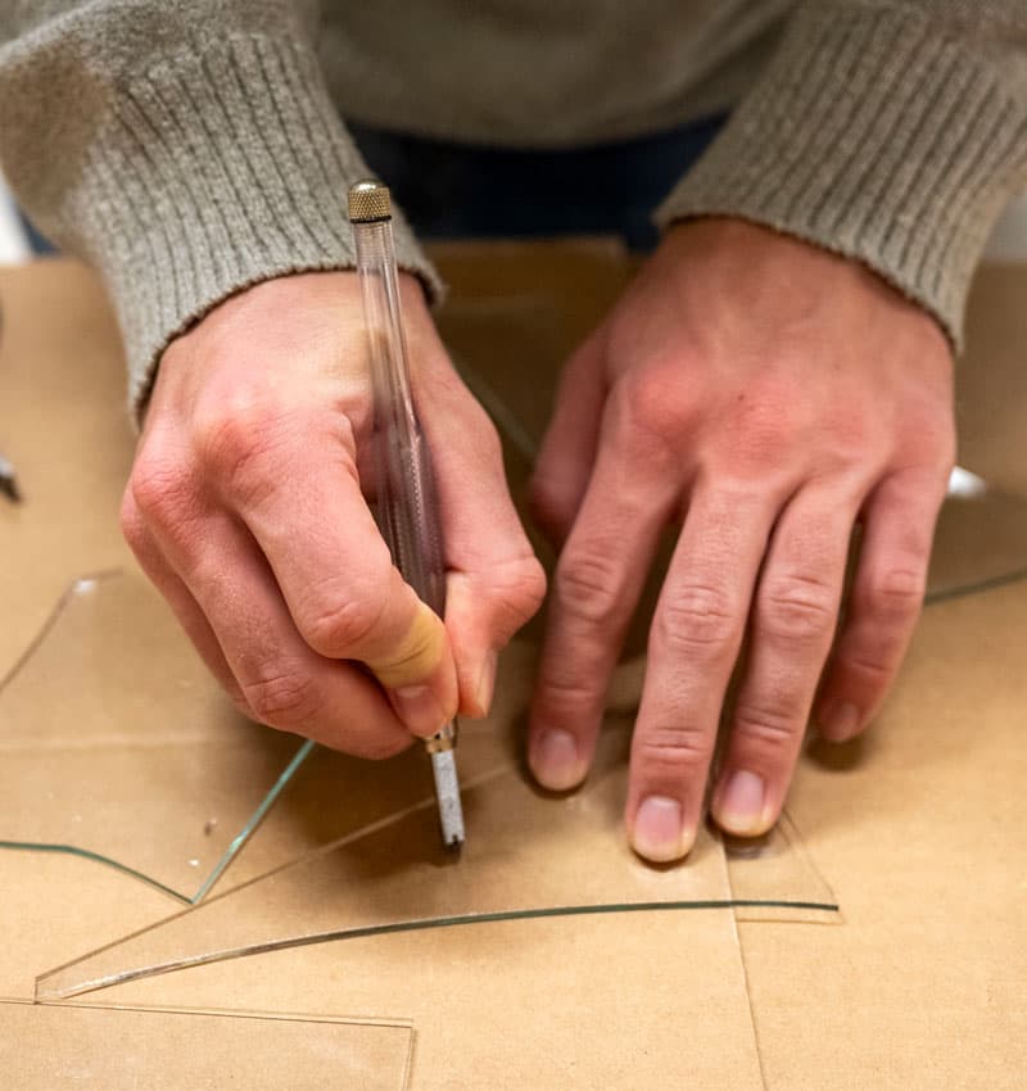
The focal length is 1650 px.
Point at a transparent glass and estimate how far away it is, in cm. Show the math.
Position in the image: (455, 891)
Opposite edges: (37, 987), (801, 859)
Apparent size = √((801 - 37)² + (987 - 859)²) = 775 px
Actual size ≈ 19.5 cm
Distance = focal length · actual size / apparent size = 1650 · 19.5 / 775 = 41.5 cm
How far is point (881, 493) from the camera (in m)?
0.452
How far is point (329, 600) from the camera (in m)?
0.370
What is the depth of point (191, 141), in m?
0.436
